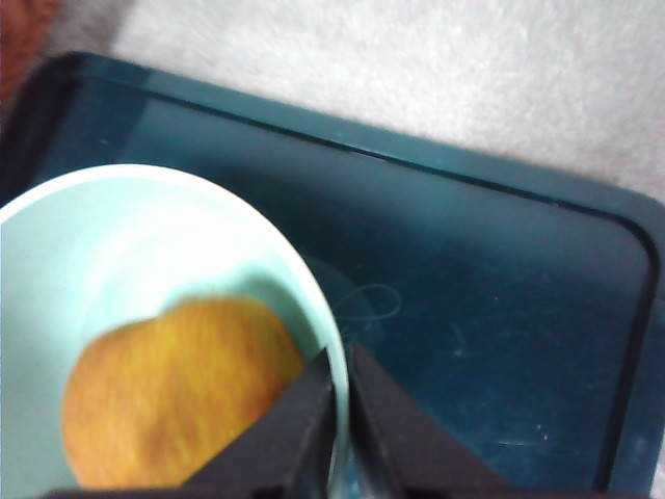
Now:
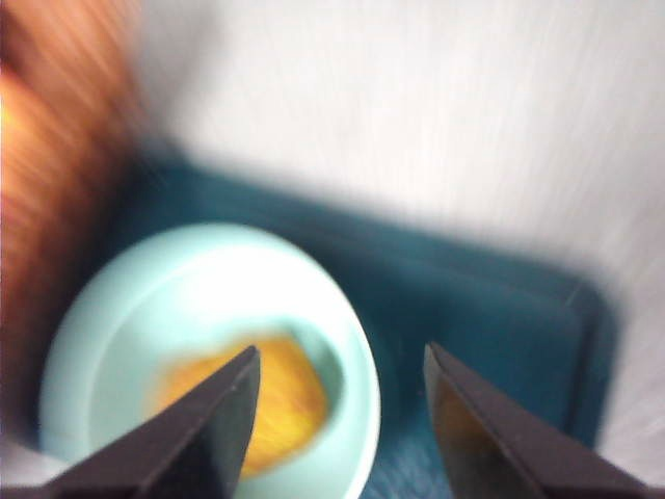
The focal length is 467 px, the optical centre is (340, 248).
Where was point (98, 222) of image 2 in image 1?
out of view
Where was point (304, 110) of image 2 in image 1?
out of view
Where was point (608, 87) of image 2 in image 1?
out of view
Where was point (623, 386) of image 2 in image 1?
out of view
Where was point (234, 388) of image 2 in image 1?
on the gripper
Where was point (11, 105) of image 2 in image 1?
out of view
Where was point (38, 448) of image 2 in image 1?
out of view
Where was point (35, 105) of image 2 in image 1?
out of view
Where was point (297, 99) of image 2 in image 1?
out of view
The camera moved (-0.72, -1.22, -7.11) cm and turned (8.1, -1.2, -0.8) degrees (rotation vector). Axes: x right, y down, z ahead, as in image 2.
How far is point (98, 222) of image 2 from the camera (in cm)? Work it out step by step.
Same point in image 1: out of view, so can't triangulate
Estimated depth ≈ 26.9 cm
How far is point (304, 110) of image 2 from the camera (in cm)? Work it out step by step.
Same point in image 1: out of view, so can't triangulate
Estimated depth ≈ 29.0 cm
